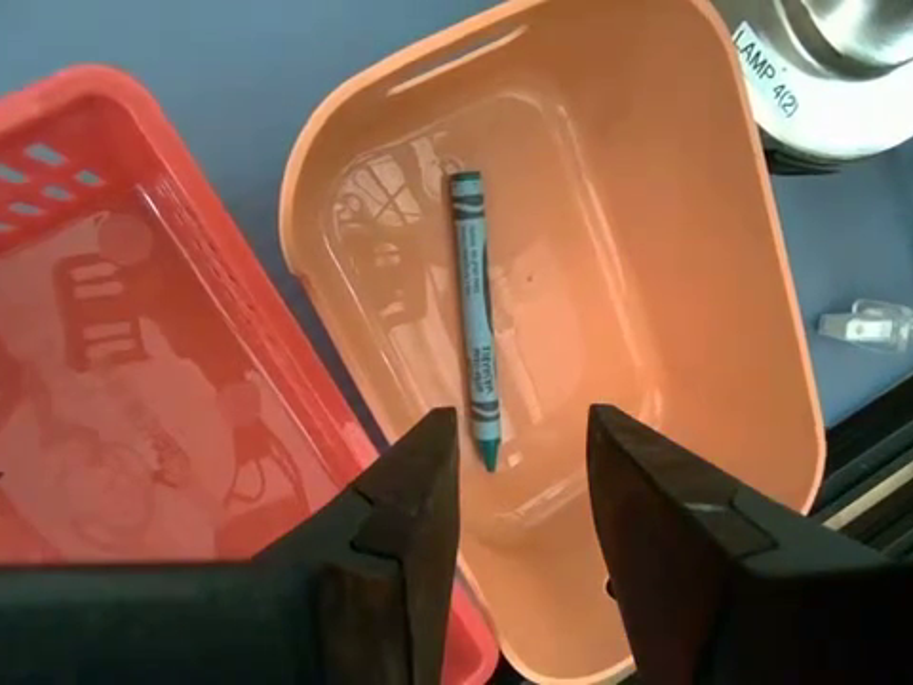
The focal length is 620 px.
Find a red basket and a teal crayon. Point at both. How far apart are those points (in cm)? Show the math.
Red basket: at (107, 419), depth ≈ 15.8 cm
Teal crayon: at (466, 181), depth ≈ 17.0 cm
Offset across the image ≈ 11.2 cm
Depth offset = 17.0 − 15.8 = 1.2 cm
Straight-line distance = √(offset across the image² + depth offset²) = √(11.2² + 1.2²) = 11.3 cm
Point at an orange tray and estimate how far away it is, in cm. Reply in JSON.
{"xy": [571, 96], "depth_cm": 17.2}
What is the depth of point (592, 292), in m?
0.199
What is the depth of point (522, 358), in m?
0.196
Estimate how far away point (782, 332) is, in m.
0.159
